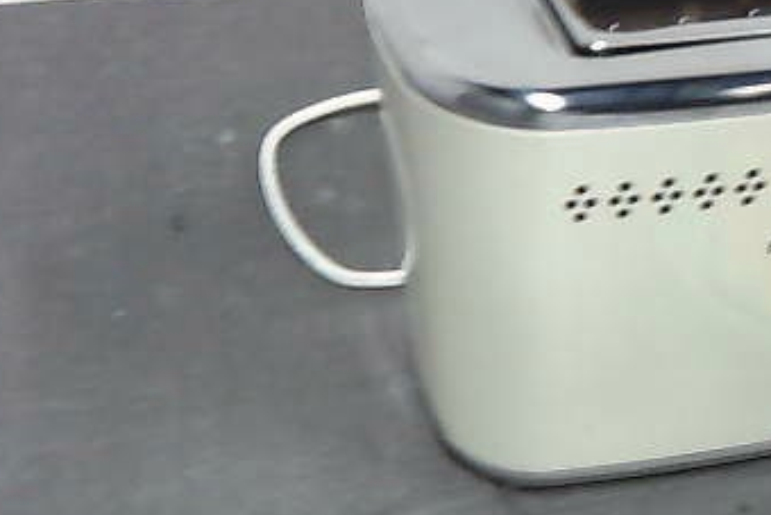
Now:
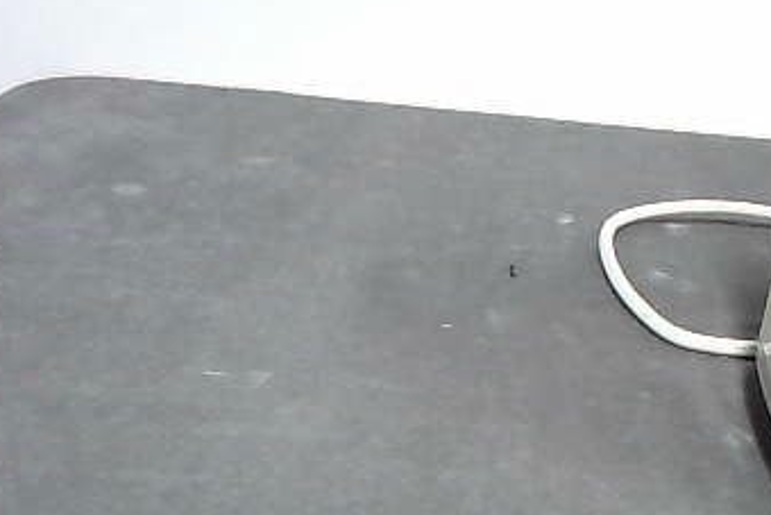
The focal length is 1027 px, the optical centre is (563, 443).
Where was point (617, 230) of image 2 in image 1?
[280, 144]
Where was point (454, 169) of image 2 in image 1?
[104, 88]
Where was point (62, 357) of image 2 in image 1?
out of view
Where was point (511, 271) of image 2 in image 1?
[176, 224]
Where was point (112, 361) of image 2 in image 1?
out of view
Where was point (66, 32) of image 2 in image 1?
out of view
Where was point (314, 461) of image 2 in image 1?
[13, 511]
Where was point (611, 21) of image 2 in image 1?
out of view
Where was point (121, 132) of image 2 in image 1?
out of view
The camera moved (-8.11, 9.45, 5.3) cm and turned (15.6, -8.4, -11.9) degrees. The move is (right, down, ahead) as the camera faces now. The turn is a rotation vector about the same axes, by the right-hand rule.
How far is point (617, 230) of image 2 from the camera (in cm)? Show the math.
In image 1: (280, 144)
Lens distortion: small
With the camera's turn undone = (280, 144) rotated by (-15.6, 8.4, 11.9) degrees = (480, 401)
Shift in y = 401 - 230 = 171 px
Pixels from centre = 401 - 443 = -42 px
Depth = (focal length * move down - pixels from centre * move ahead) / shift = (1027 * 9.45 - (-42) * 5.3) / 171 = (9705.15 - (-222.6)) / 171 = 9927.75 / 171 = 58.1 cm
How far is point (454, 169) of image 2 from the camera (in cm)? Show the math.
In image 1: (104, 88)
Lens distortion: small
With the camera's turn undone = (104, 88) rotated by (-15.6, 8.4, 11.9) degrees = (342, 327)
Shift in y = 327 - 169 = 158 px
Pixels from centre = 327 - 443 = -116 px
Depth = (focal length * move down - pixels from centre * move ahead) / shift = (1027 * 9.45 - (-116) * 5.3) / 158 = (9705.15 - (-614.8)) / 158 = 10319.95 / 158 = 65.3 cm
